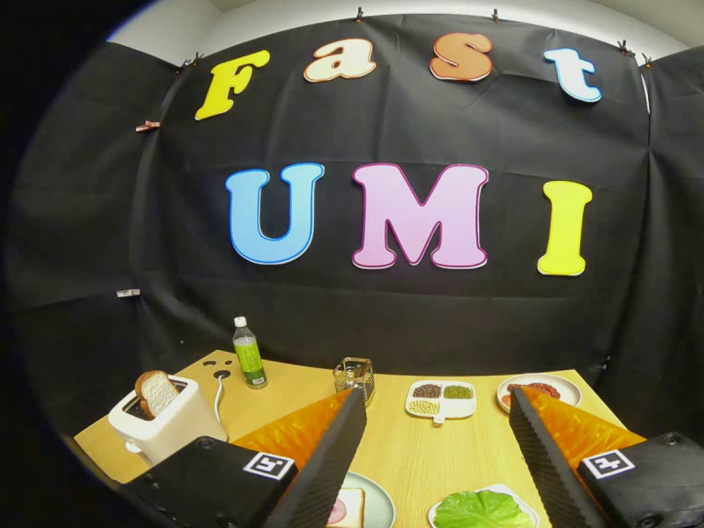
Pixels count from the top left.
Question: is the wooden table at (418, 461) closer than 30 inches to the camera
a) Yes b) No
Answer: a) Yes

Question: Let me know the depth of the surface at (519, 174).
a) 59 inches b) 28 inches
Answer: b) 28 inches

Question: If you measured straight from the surface at (406, 384) to the surface at (519, 174) with a ruler, what would you get?
a) 17 inches b) 10 inches c) 29 inches
Answer: c) 29 inches

Question: Compare the depth of the surface at (586, 251) and the surface at (340, 65). Which is farther?
a) the surface at (586, 251) b) the surface at (340, 65)
Answer: b) the surface at (340, 65)

Question: Which has the larger depth value, the surface at (220, 306) or the surface at (341, 215)?
a) the surface at (220, 306) b) the surface at (341, 215)
Answer: a) the surface at (220, 306)

Question: Tell me the distance from the camera to the surface at (698, 213).
a) 17 inches b) 26 inches
Answer: a) 17 inches

Question: Give me the range from the camera to the surface at (406, 384).
a) 14 inches b) 29 inches
Answer: b) 29 inches

